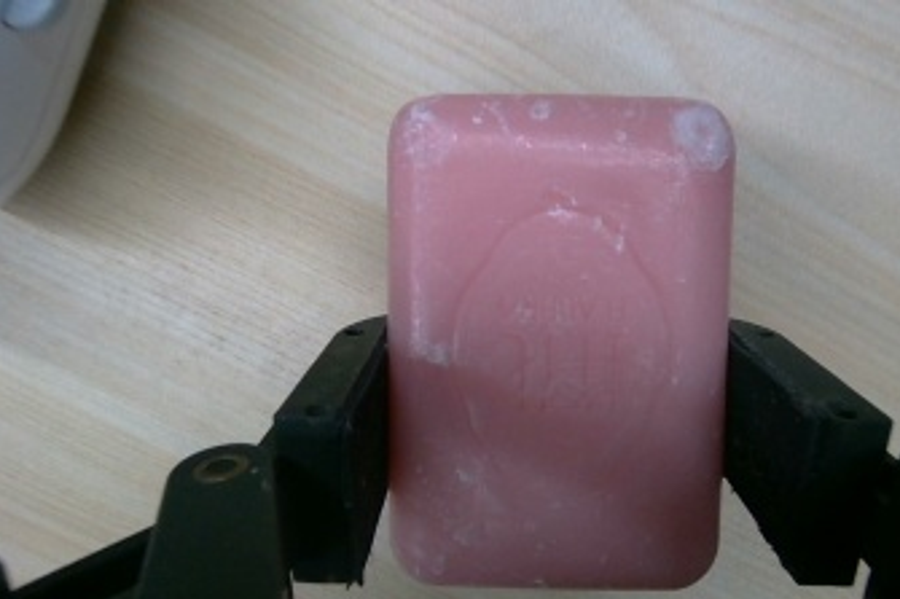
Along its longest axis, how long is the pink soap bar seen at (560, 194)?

Approximately 0.069 m

